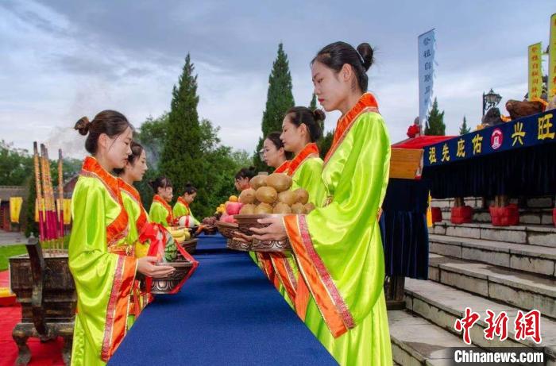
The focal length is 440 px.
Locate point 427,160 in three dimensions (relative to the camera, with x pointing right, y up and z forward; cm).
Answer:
(221, 33, 651)

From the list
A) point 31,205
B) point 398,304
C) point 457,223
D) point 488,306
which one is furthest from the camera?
point 31,205

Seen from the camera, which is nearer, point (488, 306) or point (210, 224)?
point (488, 306)

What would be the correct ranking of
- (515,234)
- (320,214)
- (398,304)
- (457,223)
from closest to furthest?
(320,214), (398,304), (515,234), (457,223)

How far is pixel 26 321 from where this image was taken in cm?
353

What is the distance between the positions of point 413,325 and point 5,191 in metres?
39.7

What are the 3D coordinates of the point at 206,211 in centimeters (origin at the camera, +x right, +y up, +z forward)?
(-352, -140, 2159)

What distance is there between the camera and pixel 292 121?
3.00m

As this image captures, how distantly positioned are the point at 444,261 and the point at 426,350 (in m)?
1.99

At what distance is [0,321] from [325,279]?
16.0 feet

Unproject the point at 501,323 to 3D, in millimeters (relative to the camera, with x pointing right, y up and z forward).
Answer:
(1410, -886, 2779)

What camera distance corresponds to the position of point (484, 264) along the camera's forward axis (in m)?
4.35

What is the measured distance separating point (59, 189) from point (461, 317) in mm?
3355

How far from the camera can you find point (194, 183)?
2172cm

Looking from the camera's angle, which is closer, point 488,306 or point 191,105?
point 488,306

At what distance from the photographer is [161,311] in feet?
7.57

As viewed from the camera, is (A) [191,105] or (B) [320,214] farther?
(A) [191,105]

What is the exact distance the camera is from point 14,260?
346 cm

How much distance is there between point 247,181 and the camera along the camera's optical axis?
295 inches

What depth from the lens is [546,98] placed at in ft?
24.5

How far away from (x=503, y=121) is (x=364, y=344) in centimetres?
559

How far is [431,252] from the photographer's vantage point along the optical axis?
18.7 feet

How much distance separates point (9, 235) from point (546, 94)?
1315 inches
